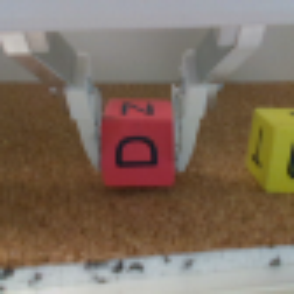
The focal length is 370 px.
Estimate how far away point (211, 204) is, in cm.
17.8
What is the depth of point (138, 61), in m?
0.425
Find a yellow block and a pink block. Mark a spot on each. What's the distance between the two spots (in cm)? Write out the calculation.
Yellow block: at (271, 159), depth ≈ 18.1 cm
Pink block: at (138, 145), depth ≈ 17.2 cm
Difference across the image ≈ 6.5 cm
Depth difference = 18.1 - 17.2 = 0.9 cm
Distance = sqrt(difference across the image^2 + depth difference^2) = sqrt(6.5^2 + 0.9^2) = 6.6 cm
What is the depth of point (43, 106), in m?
0.317
